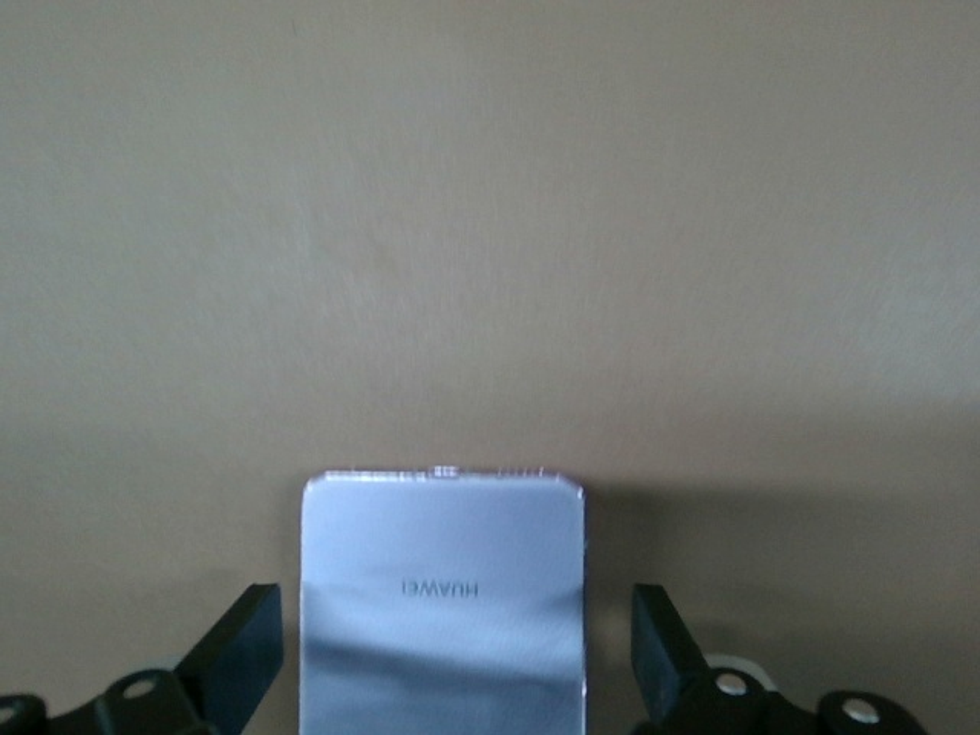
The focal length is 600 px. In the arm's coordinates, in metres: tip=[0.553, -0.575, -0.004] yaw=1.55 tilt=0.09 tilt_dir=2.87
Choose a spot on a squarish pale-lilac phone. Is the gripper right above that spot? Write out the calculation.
Squarish pale-lilac phone: at (443, 605)
Spot straight below the gripper: (457, 598)
Gap right in the picture ≈ -0.003 m
Gap up in the picture ≈ 0.003 m
Picture right, in the arm's axes = (cos(yaw), sin(yaw)) = (cos(1.55), sin(1.55)) = (0.021, 1.000)
Picture up, in the arm's axes = (-sin(yaw), cos(yaw)) = (-1.000, 0.021)
Move = gap right × picture right + gap up × picture up = -0.003 × (0.021, 1.000) + 0.003 × (-1.000, 0.021) = (-0.003, -0.003) m
New position = tip + move = (0.553, -0.575) + (-0.003, -0.003) = (0.550, -0.578) m
Distance to move = √((-0.003)² + (-0.003)²) = 0.004 m
Lined up (within 0.02 m)? 0.004 < 0.02, so yes
